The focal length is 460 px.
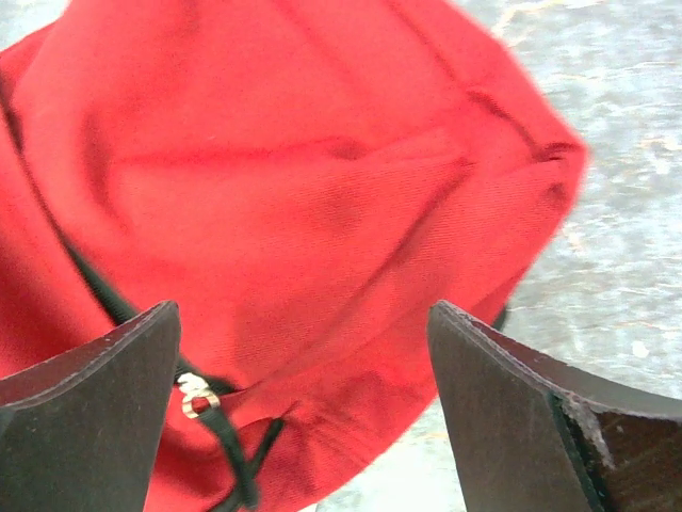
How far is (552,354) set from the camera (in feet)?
1.051

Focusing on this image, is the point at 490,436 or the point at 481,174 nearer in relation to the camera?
the point at 490,436

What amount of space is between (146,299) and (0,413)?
13.8cm

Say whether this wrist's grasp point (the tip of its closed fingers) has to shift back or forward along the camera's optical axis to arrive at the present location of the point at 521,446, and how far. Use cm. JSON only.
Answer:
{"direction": "back", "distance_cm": 6.2}

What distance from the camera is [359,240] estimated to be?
0.642 ft

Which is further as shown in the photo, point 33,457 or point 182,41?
point 182,41

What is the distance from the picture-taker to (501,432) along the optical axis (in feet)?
0.314

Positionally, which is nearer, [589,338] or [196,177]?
[196,177]

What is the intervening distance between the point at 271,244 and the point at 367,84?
9.6 cm

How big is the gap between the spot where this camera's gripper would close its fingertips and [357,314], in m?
0.062

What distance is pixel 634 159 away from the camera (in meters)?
0.345

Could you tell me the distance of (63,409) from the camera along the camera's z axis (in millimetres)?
74

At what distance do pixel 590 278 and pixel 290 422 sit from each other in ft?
0.756

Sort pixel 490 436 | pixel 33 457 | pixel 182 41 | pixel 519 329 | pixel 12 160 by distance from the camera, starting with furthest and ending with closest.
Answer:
pixel 519 329 → pixel 182 41 → pixel 12 160 → pixel 490 436 → pixel 33 457

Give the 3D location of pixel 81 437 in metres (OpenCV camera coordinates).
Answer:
(-0.047, 0.033, 0.080)

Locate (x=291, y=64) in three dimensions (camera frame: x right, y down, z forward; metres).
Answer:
(-0.025, -0.094, 0.224)

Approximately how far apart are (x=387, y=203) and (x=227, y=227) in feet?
0.225

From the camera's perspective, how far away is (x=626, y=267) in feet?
1.090

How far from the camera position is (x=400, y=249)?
0.203 meters

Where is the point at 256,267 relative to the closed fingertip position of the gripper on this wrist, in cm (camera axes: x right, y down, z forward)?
(-2.4, -1.3, 4.5)

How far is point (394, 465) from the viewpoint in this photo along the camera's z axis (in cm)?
30.4

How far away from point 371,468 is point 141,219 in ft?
0.710

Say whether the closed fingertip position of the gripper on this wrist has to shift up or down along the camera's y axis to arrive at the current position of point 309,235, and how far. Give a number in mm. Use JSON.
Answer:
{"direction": "up", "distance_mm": 26}

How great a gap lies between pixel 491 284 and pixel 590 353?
147 mm

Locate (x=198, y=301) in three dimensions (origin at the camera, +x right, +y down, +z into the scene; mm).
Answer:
(-62, 20, 196)

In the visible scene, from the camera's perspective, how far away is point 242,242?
0.634ft

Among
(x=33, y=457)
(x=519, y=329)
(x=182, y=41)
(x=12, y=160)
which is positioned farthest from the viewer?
(x=519, y=329)
